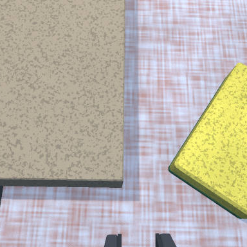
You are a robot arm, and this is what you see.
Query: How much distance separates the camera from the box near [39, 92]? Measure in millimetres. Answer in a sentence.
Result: The box near [39, 92] lies at roughly 167 mm from the camera.
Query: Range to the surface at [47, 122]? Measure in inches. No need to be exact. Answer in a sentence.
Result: Measured from the camera, the surface at [47, 122] is 6 in away.
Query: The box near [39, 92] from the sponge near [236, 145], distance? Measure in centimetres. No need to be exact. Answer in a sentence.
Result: As the crow flies, the box near [39, 92] to the sponge near [236, 145] is 13 cm.
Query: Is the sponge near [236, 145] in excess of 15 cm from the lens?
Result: yes
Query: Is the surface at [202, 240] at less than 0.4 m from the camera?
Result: yes
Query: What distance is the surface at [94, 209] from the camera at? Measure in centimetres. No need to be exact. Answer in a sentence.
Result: The surface at [94, 209] lies at roughly 20 cm from the camera.
